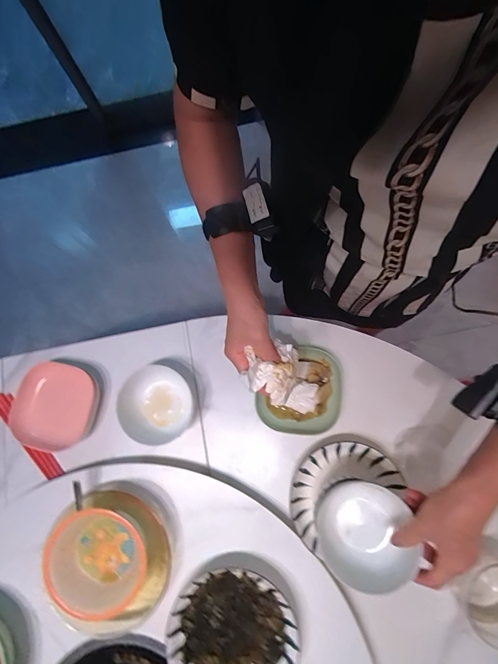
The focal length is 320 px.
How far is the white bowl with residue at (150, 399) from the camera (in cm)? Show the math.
Edges: (156, 364), (156, 446)
Actual span ≈ 14.1 cm
Span in pixels = 446 − 364 = 82 px
Distance from the camera = focal length × actual span ÷ span in pixels = 320 × 14.1 ÷ 82 = 55.0 cm
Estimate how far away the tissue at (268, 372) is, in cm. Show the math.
Edges: (276, 339), (276, 404)
Actual span ≈ 8.4 cm
Span in pixels = 404 − 339 = 65 px
Distance from the camera = focal length × actual span ÷ span in pixels = 320 × 8.4 ÷ 65 = 41.4 cm
